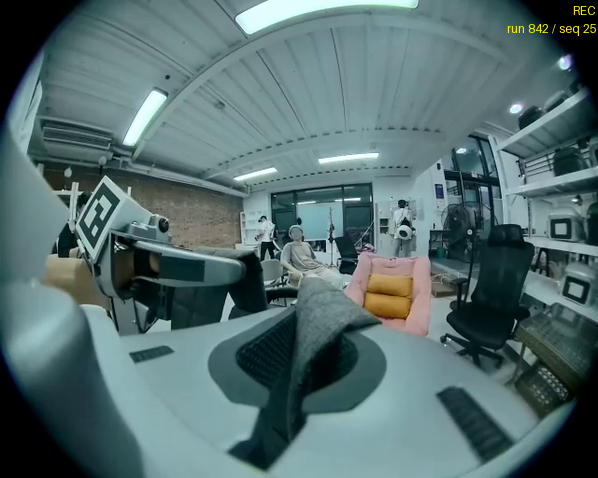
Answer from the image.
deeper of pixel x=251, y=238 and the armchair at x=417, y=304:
Pixel x=251, y=238
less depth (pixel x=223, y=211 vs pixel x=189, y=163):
Pixel x=189, y=163
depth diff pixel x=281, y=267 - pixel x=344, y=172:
-7 feet
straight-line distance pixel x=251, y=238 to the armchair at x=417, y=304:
17 feet
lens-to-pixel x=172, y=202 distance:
9 feet
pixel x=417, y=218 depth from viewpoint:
10 feet
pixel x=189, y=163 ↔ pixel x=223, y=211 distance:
7 feet
